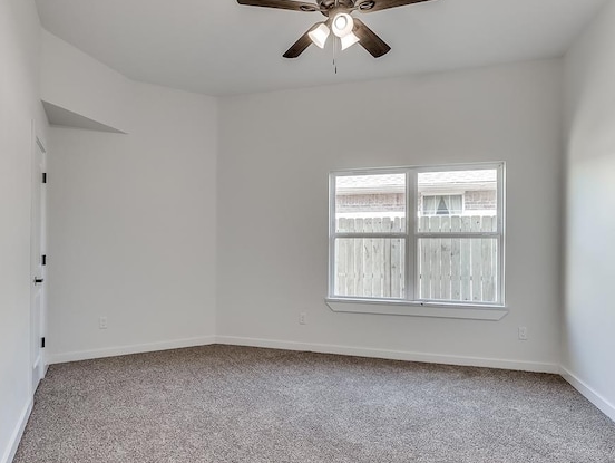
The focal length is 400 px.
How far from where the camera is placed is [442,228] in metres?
3.93

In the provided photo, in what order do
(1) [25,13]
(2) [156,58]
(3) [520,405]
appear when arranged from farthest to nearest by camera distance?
(2) [156,58] → (3) [520,405] → (1) [25,13]

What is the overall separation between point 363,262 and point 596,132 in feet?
7.31

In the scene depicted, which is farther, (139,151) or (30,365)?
(139,151)

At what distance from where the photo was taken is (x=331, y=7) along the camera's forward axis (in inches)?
91.3

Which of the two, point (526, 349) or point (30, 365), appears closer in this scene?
point (30, 365)

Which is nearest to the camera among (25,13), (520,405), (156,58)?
(25,13)

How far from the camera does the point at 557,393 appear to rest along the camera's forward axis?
312 cm

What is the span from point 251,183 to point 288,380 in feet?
6.97

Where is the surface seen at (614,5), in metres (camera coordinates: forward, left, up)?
(2.69, -2.06, 1.52)

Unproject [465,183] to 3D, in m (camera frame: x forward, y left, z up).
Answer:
(3.89, -1.53, 0.47)

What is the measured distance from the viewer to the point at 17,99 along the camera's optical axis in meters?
2.24

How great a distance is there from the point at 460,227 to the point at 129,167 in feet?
11.1

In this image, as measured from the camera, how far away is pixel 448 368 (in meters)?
3.68

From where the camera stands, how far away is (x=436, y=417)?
2.69 meters

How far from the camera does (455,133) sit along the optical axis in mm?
3824

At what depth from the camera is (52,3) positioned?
8.89 ft

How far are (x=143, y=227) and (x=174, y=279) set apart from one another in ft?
2.12

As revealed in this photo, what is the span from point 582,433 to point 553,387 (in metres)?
0.77

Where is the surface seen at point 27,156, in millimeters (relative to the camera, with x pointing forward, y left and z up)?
(2529, 1796, 479)

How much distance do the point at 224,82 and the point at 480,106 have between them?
8.30 feet

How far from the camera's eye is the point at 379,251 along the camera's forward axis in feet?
13.5

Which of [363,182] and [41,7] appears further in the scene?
[363,182]
